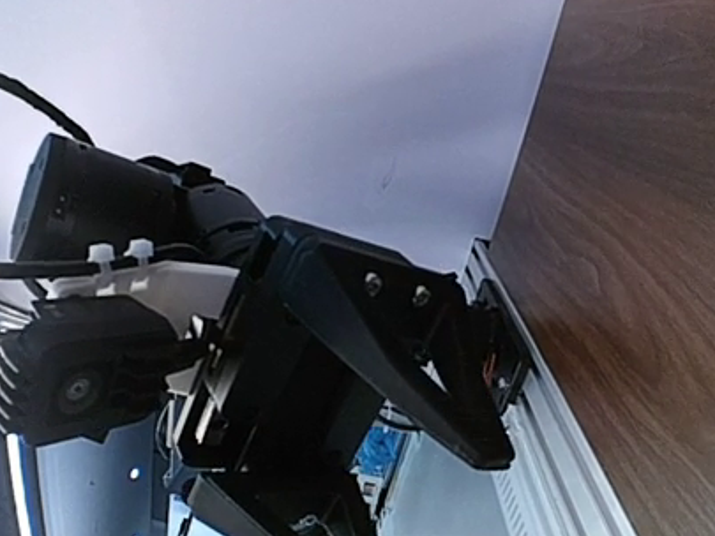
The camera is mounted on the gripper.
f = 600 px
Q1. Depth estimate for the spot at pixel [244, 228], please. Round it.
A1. around 25 centimetres

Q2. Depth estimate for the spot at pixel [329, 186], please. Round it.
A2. around 78 centimetres

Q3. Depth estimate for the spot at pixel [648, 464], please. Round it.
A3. around 30 centimetres

